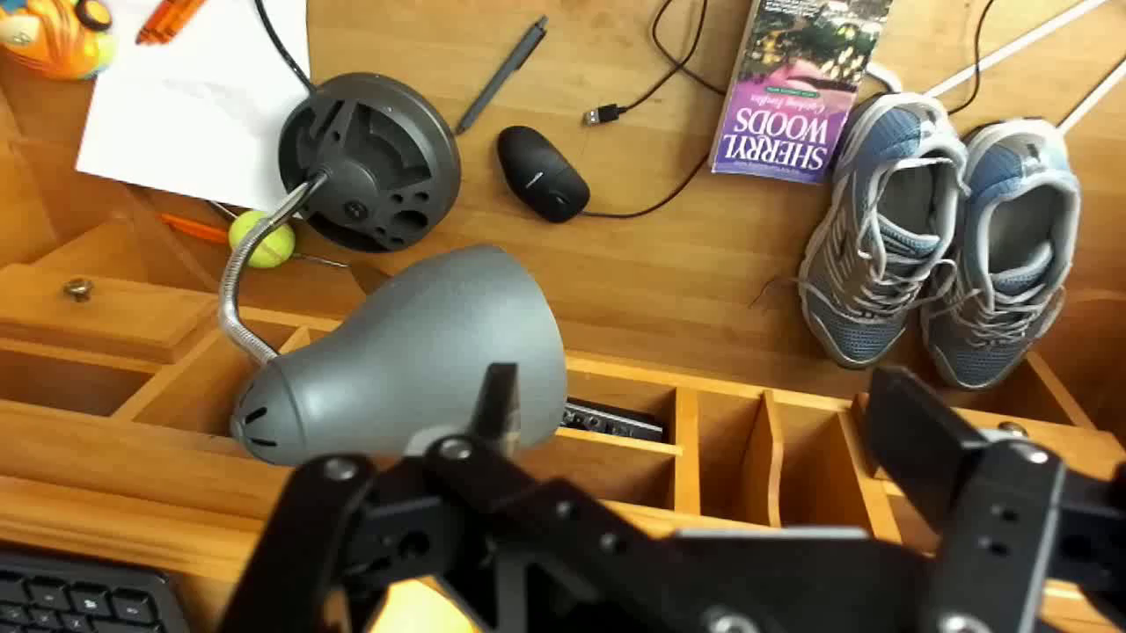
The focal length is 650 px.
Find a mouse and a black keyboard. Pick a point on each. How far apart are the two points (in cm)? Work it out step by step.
Mouse: pixel (543, 172), depth ≈ 61.7 cm
Black keyboard: pixel (84, 598), depth ≈ 34.0 cm
Gap across the image ≈ 36.9 cm
Depth gap = 61.7 - 34.0 = 27.7 cm
Straight-line distance = √(gap across the image² + depth gap²) = √(36.9² + 27.7²) = 46.1 cm
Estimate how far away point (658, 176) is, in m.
0.625
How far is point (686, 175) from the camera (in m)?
0.620
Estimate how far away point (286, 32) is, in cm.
59.0
